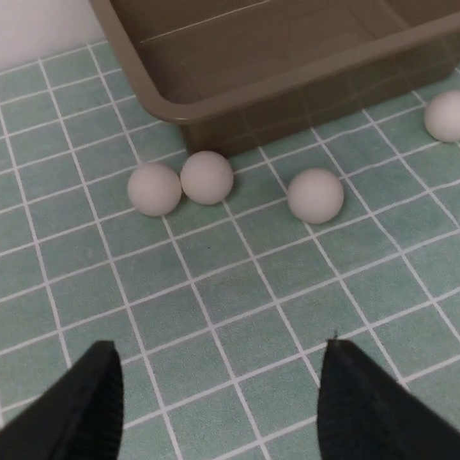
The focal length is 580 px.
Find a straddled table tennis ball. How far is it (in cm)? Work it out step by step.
Location: (452, 110)
Endpoints: (452, 90), (452, 142)
Span in pixels = 142 − 90 = 52 px
Physical span ≈ 3.9 cm
Depth = focal length × physical span / span in pixels = 580 × 3.9 / 52 = 43.5 cm
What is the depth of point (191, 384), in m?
0.365
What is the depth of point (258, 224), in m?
0.430
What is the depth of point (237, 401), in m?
0.358
